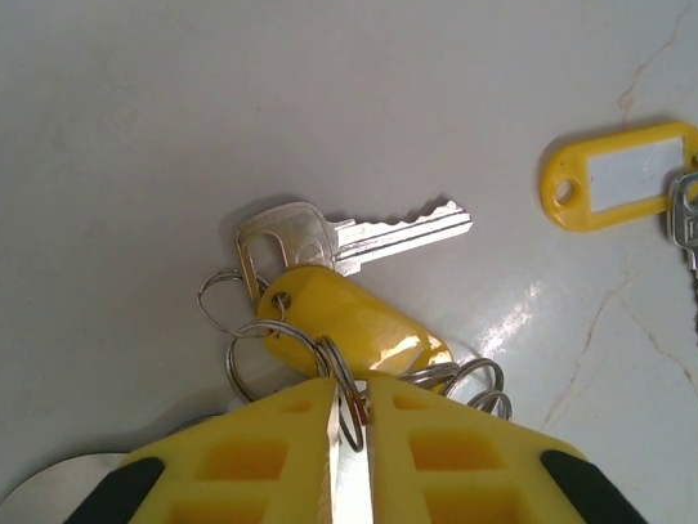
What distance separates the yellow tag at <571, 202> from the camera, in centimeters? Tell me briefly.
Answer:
Looking through the camera, the yellow tag at <571, 202> is about 12.1 cm away.
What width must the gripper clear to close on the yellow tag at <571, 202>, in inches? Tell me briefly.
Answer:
To grasp the yellow tag at <571, 202>, the gripper must open about 0.9 in.
